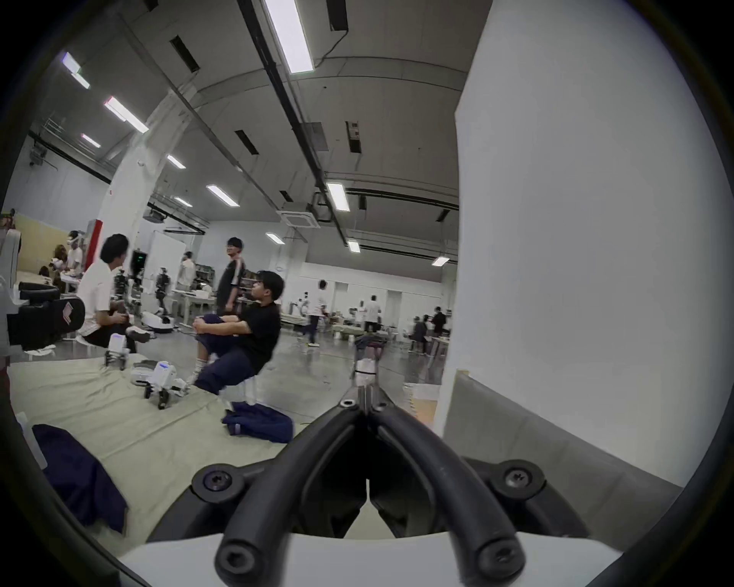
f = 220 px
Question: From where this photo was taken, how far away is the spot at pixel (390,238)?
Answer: Around 9.4 meters.

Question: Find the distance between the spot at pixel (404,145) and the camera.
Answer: Around 4.7 meters.

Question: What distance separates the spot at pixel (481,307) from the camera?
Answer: Around 1.0 meters.

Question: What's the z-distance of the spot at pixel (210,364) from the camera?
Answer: Around 1.1 meters.

